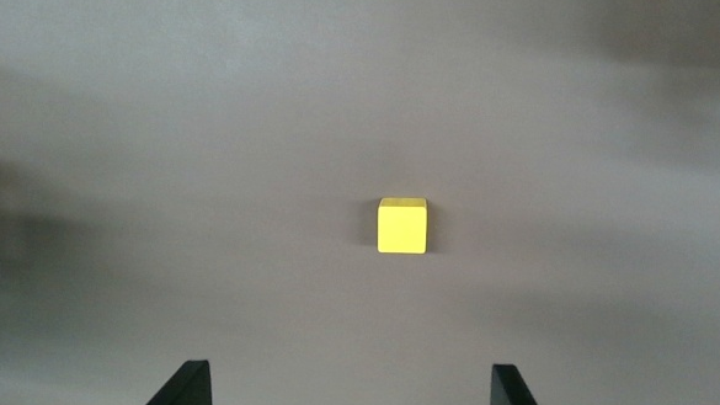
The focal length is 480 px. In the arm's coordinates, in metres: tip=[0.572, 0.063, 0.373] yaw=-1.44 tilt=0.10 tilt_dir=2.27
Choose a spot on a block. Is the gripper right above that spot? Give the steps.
Block: at (401, 216)
Going straight down, the gripper lands at: (401, 207)
Offset right in the picture ≈ 0.000 m
Offset up in the picture ≈ -0.008 m
Picture right, in the arm's axes = (cos(yaw), sin(yaw)) = (cos(-1.44), sin(-1.44)) = (0.130, -0.991)
Picture up, in the arm's axes = (-sin(yaw), cos(yaw)) = (0.991, 0.130)
Move = offset right × picture right + offset up × picture up = 0.000 × (0.130, -0.991) + (-0.008) × (0.991, 0.130) = (-0.008, -0.001) m
Goal = tip + move = (0.572, 0.063) + (-0.008, -0.001) = (0.564, 0.062) m
Length of the move = √((-0.008)² + (-0.001)²) = 0.008 m
Lined up (within 0.02 m)? 0.008 < 0.02, so yes
